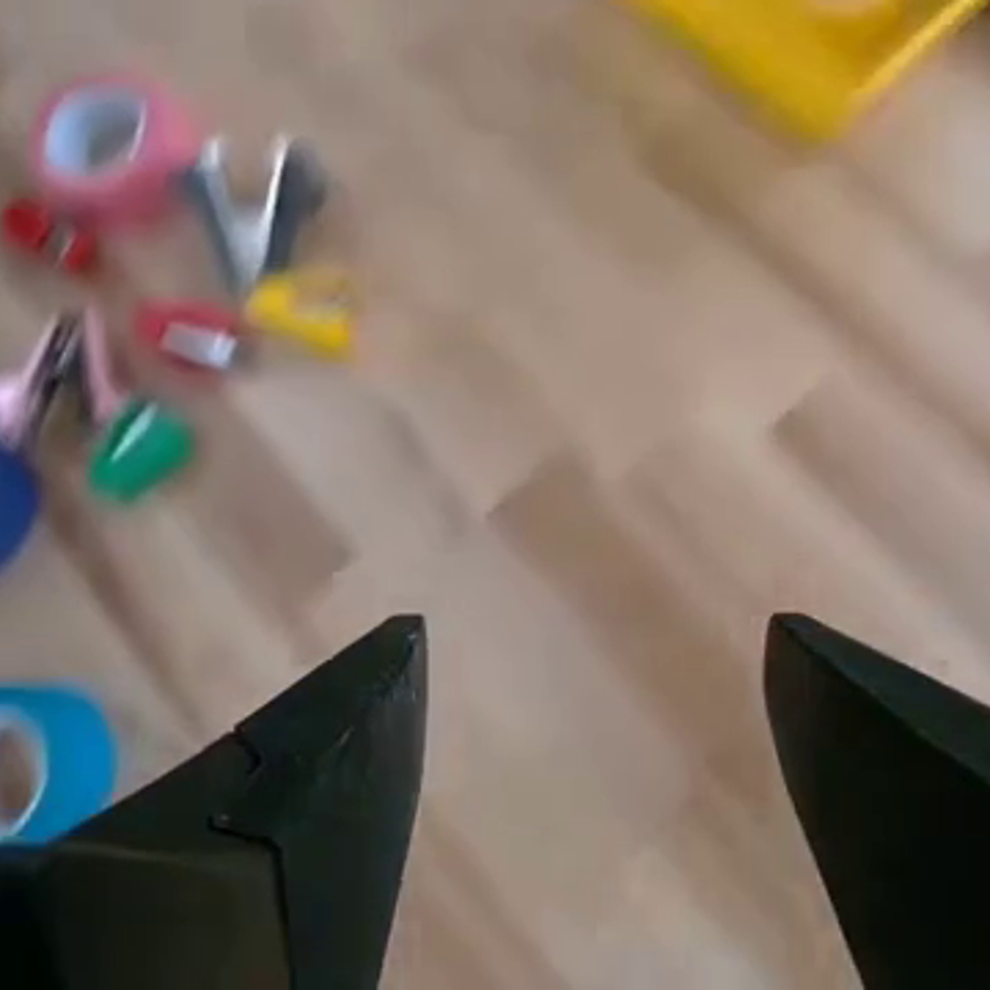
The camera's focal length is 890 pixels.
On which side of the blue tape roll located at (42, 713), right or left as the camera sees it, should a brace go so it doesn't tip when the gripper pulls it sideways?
right
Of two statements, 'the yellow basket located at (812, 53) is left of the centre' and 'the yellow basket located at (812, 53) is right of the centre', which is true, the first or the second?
the second
